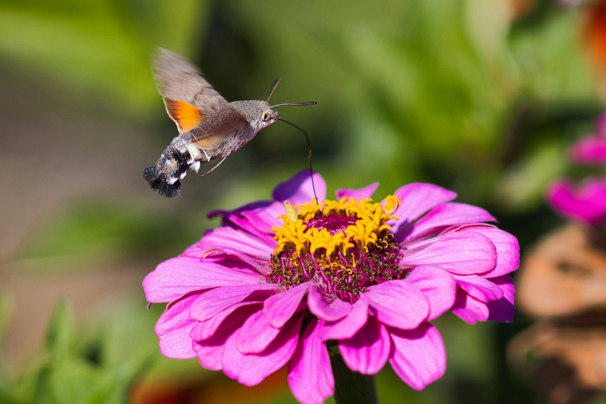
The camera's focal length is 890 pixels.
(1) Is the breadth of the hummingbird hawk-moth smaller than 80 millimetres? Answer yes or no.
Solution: Yes
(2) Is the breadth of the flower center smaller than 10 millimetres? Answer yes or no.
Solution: No
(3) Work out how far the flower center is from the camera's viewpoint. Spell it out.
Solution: Two hundred three millimetres
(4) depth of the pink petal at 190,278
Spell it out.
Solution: One hundred ninety-three millimetres
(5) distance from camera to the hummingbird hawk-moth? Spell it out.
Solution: Two hundred eighteen millimetres
